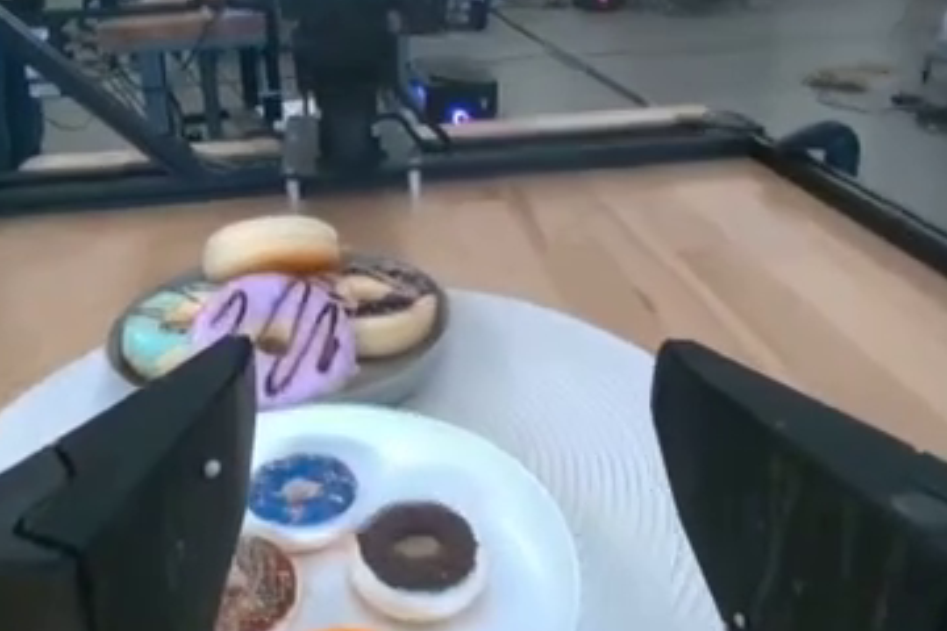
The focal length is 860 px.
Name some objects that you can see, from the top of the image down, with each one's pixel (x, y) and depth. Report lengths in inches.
1. plain bagel: [288, 245]; 19.5 in
2. teal frosted donut: [156, 332]; 18.0 in
3. purple frosted donut: [303, 335]; 17.0 in
4. gray bowl: [390, 382]; 16.5 in
5. blue sprinkle donut: [301, 500]; 13.6 in
6. chocolate sprinkle donut: [406, 545]; 12.4 in

